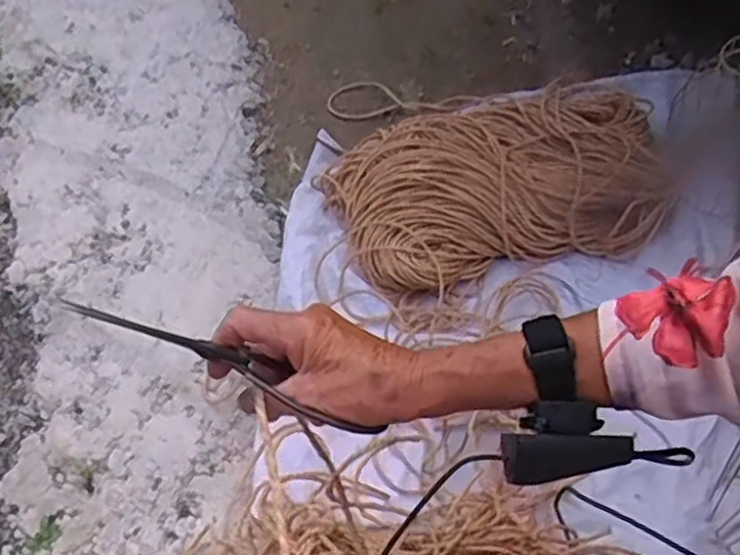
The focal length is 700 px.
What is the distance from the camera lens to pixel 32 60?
157.2 cm

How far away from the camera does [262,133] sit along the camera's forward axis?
1384 millimetres

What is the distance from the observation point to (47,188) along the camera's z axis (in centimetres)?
130.3

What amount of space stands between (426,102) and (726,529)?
0.920 meters

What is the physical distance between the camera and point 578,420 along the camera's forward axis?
0.385 meters

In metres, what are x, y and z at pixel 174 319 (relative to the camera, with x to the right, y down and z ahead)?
(-0.297, 0.068, 1.074)

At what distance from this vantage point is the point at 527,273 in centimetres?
107.7

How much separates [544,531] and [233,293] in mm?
611

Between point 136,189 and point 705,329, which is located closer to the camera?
point 705,329

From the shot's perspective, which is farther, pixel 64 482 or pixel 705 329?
pixel 64 482

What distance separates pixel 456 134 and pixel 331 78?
461 mm

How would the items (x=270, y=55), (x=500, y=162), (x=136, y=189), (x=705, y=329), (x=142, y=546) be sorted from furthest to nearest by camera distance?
(x=270, y=55)
(x=136, y=189)
(x=500, y=162)
(x=142, y=546)
(x=705, y=329)

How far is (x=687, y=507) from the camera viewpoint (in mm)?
837

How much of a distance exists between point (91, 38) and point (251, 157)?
0.544 m

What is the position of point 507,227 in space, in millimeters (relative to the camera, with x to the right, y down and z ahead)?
(214, -74, 1074)

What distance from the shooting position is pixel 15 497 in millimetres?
927

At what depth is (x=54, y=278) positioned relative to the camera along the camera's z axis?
1.164 meters

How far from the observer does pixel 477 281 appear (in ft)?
3.590

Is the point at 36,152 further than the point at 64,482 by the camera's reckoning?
Yes

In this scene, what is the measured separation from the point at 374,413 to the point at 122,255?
0.896 metres

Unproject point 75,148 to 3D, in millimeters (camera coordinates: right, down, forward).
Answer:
(-556, -238, 1373)

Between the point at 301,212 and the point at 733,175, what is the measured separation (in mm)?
700

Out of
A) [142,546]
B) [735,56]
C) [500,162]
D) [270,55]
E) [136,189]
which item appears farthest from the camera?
[270,55]
